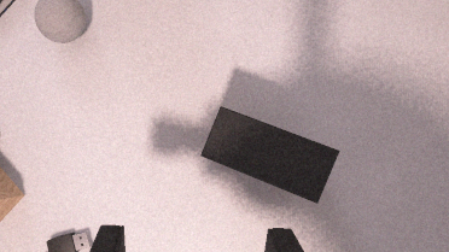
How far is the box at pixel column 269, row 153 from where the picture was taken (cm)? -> 18.9 cm.
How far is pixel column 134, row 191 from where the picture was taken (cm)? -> 26.1 cm.
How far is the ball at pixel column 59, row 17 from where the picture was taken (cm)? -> 23.9 cm.
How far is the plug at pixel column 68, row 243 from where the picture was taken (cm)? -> 25.2 cm.
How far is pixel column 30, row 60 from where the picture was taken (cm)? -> 27.4 cm.
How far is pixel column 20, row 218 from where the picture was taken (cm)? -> 26.3 cm.
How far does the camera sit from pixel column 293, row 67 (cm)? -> The depth is 26.3 cm.
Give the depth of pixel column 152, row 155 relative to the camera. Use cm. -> The camera is 26.2 cm from pixel column 152, row 155.
